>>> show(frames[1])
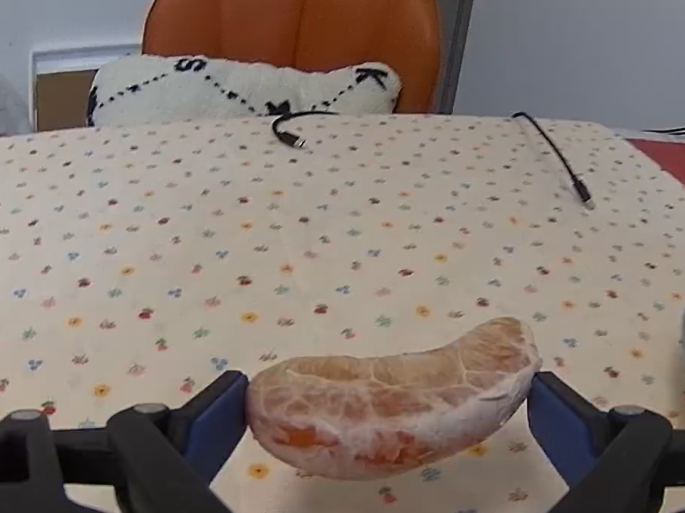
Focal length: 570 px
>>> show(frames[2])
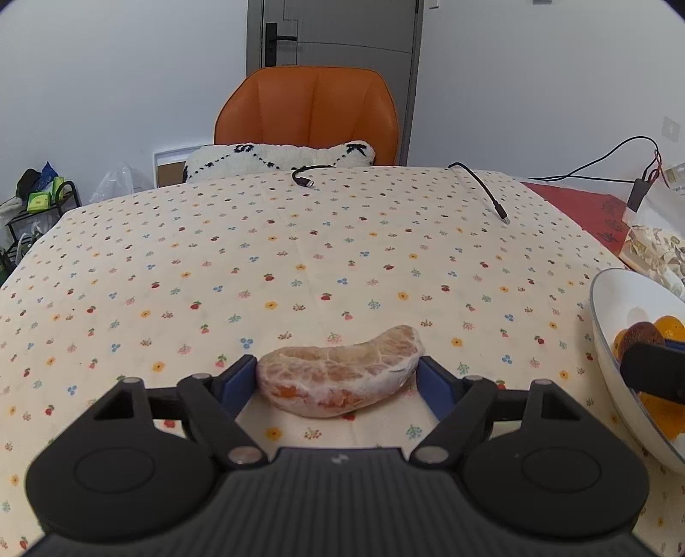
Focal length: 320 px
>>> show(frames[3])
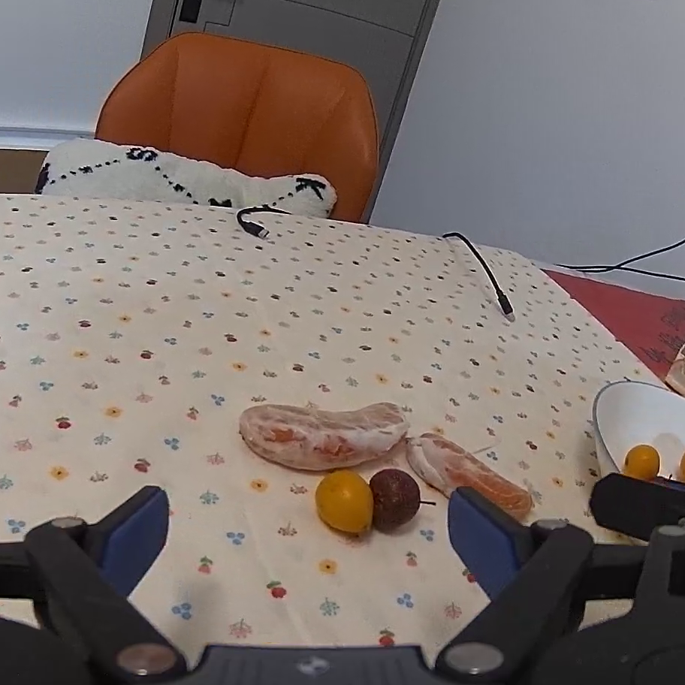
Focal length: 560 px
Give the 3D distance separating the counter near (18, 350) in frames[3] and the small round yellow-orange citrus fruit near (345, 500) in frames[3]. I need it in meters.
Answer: ~0.189 meters
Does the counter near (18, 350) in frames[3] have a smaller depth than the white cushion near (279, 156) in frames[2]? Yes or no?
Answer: yes
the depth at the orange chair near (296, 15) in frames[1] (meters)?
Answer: ~0.859 meters
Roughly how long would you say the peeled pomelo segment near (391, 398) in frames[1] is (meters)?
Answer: ~0.073 meters
